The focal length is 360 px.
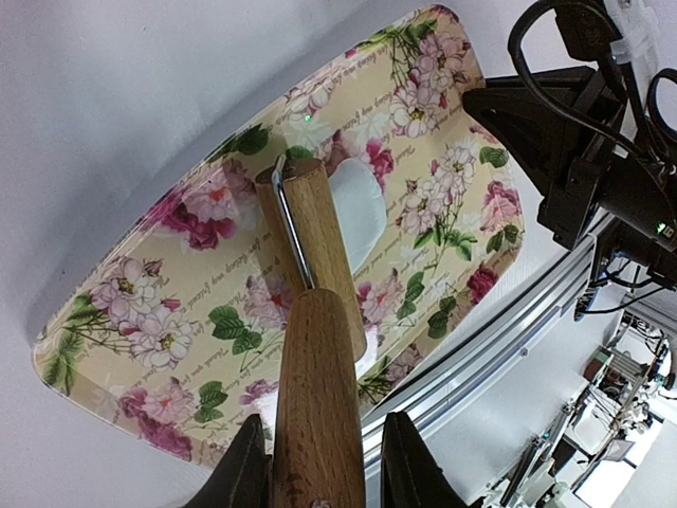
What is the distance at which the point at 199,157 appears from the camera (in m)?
0.153

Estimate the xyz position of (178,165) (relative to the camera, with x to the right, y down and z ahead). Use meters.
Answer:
(-0.068, -0.037, 0.150)

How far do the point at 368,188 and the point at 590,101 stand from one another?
5.13 inches

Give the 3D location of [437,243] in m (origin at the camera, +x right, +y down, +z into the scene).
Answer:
(0.074, -0.002, 0.242)

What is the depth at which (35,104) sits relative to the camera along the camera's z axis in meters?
0.108

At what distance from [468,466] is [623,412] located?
244.4 centimetres

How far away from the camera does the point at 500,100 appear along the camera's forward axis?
179 millimetres

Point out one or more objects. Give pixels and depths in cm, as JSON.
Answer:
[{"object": "wooden rolling pin", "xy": [317, 392], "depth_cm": 9.4}]

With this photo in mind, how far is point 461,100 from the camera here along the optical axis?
0.688 ft

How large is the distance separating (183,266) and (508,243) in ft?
0.822

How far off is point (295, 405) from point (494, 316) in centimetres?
30.0

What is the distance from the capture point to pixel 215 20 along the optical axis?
5.24 inches

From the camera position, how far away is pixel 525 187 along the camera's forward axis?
0.281 meters

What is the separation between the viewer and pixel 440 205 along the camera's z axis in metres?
0.231

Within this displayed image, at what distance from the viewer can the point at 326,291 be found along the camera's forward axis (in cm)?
13.7

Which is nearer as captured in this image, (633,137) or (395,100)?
(633,137)

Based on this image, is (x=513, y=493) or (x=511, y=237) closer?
(x=511, y=237)

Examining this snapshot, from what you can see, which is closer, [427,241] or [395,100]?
[395,100]
